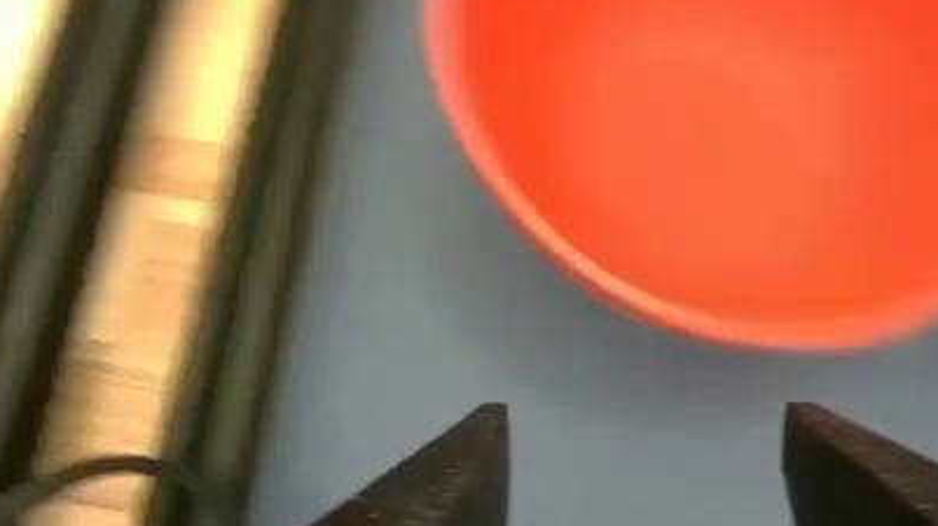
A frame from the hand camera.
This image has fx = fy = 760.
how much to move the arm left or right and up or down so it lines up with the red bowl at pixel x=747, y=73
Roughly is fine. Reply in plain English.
Move the gripper 40 mm to the right and 44 mm up.
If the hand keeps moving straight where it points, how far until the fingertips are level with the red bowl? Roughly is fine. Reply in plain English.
141 mm from the fingertips.
